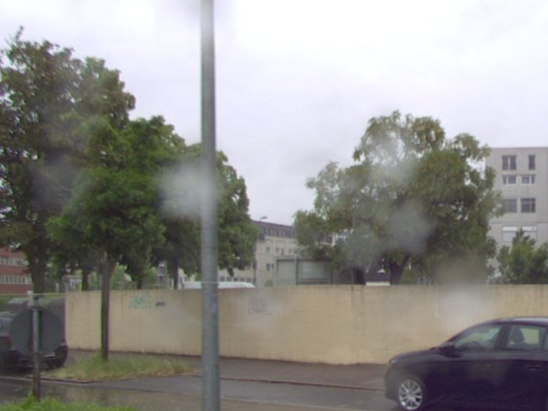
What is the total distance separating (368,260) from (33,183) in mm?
18646

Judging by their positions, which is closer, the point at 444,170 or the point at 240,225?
the point at 444,170

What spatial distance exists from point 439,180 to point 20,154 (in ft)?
74.5

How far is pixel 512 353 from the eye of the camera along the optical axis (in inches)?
397

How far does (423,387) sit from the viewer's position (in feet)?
36.4

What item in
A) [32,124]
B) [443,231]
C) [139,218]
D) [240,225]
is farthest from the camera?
[240,225]

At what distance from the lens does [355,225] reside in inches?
800

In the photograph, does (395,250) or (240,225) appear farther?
(240,225)

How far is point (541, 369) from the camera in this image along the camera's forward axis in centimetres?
963

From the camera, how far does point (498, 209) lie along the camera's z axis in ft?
70.1

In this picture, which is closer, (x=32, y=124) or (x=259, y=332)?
(x=259, y=332)

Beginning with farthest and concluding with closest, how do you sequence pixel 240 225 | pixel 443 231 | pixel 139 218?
pixel 240 225 → pixel 443 231 → pixel 139 218

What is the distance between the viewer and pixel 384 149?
21.2 metres

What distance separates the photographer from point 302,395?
1376 centimetres

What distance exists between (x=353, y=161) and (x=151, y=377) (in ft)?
30.3

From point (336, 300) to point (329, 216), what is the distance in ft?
9.91

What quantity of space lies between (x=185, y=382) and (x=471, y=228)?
775 cm

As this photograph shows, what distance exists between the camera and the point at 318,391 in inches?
555

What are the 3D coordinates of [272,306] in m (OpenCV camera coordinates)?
(0.00, 2.53, 20.14)

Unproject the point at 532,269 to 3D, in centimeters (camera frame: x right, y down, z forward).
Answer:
(1718, 408, 4984)

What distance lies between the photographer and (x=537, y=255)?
1963 inches

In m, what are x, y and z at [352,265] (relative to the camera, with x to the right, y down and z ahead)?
(2.12, 1.55, 20.89)

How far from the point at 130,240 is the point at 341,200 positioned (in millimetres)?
6416
